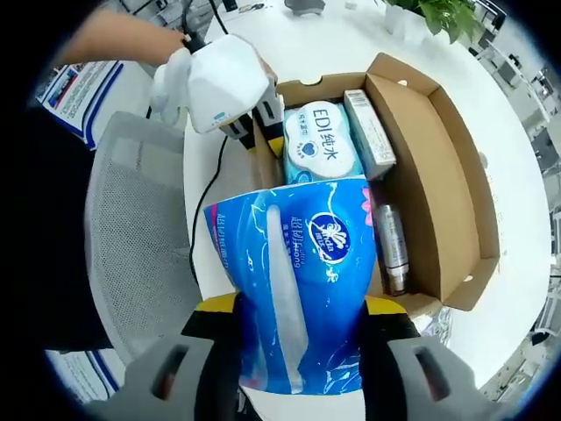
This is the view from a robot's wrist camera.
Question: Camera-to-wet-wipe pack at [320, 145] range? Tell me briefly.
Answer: About 19.6 centimeters.

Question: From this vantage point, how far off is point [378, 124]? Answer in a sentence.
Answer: It's roughly 18.7 centimeters from the lens.

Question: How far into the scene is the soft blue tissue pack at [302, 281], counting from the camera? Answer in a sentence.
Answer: It's roughly 7.9 centimeters from the lens.

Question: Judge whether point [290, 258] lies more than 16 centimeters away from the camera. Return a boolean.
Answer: False

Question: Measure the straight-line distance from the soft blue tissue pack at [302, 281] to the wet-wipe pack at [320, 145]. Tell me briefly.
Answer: Best guess: 16.1 centimeters.

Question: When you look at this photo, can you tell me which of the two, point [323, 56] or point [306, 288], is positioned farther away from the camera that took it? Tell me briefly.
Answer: Farther: point [323, 56]

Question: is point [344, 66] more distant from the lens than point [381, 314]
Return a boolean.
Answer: True

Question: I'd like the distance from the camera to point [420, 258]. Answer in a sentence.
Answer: Its depth is about 16.8 centimeters.

